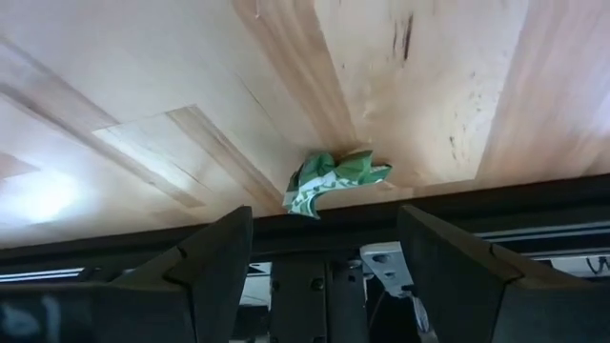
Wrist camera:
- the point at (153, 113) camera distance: 100 mm
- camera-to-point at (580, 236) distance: 152 mm
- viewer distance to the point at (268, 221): 183 mm
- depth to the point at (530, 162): 130 mm
